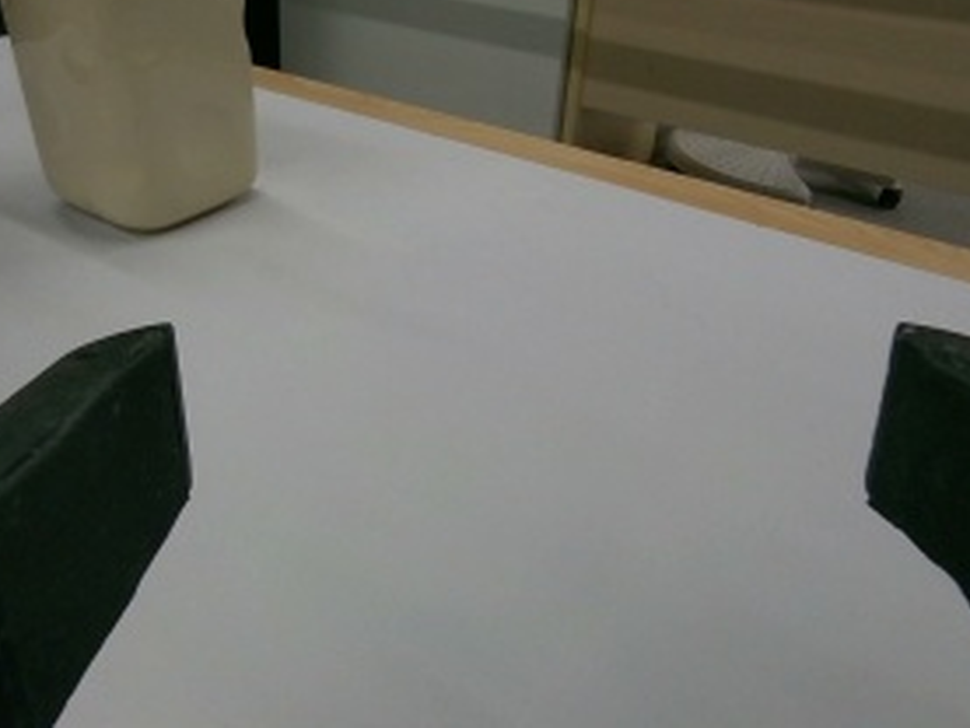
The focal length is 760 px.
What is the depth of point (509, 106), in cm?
158.9
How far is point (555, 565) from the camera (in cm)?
20.0
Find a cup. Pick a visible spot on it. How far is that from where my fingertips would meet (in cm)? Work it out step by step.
Where the fingertips would meet: at (521, 351), depth ≈ 11.2 cm
Cup: at (124, 19), depth ≈ 29.0 cm
Ahead = object depth - fingertip depth = 29.0 - 11.2 = 17.8 cm
Right of the fingertips ≈ -13.8 cm
Down from the fingertips ≈ -11.7 cm
Straight-line distance = sqrt(ahead^2 + right^2 + down^2) = sqrt(17.8^2 + (-13.8)^2 + (-11.7)^2) = 25.4 cm
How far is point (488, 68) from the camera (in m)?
1.577
